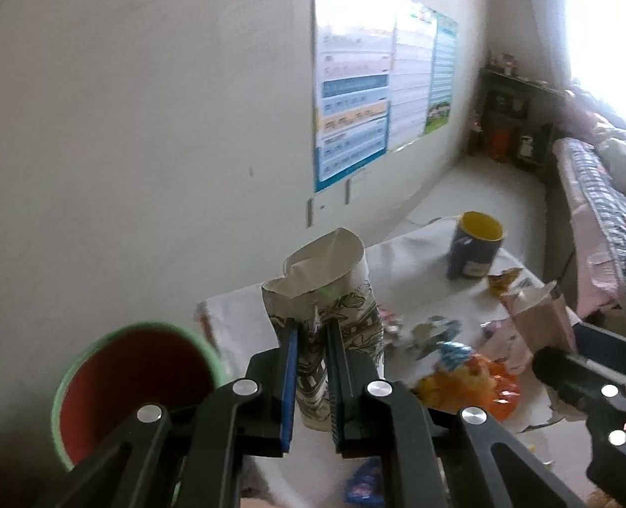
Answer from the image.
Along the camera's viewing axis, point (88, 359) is 12.5 in out.
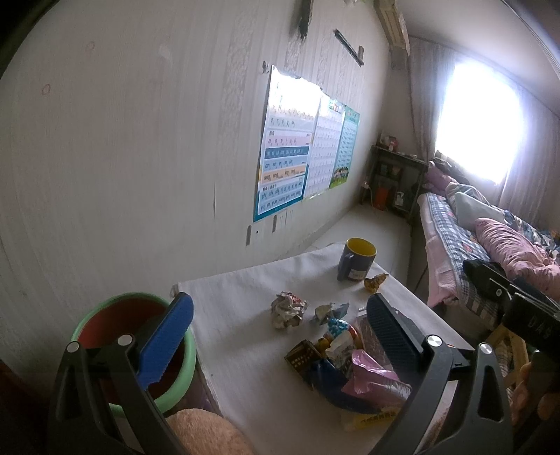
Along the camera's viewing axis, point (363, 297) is 18.6 in out.
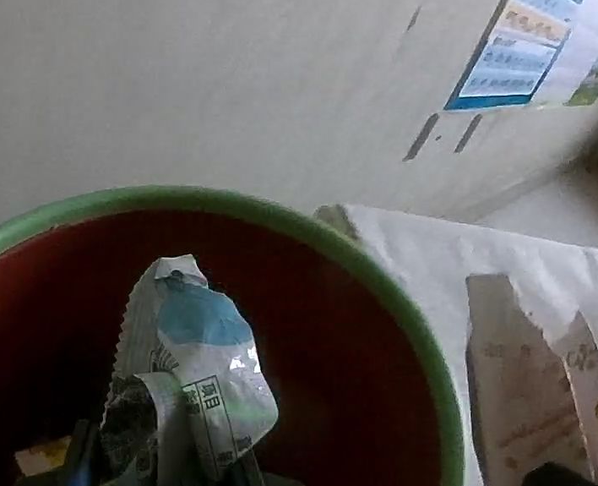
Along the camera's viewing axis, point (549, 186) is 70.6 in out.
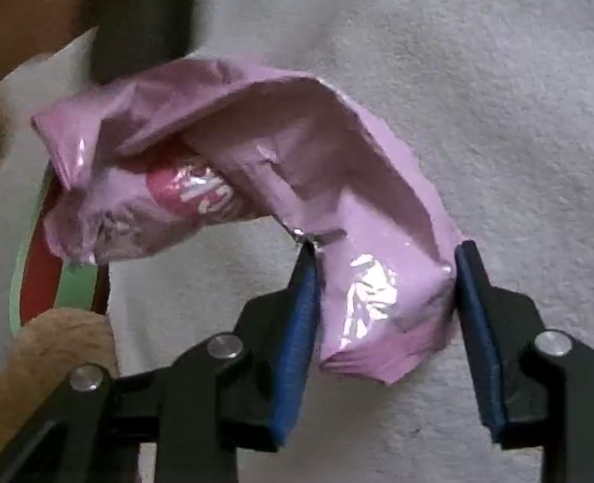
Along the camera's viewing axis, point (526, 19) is 5.8 in out.
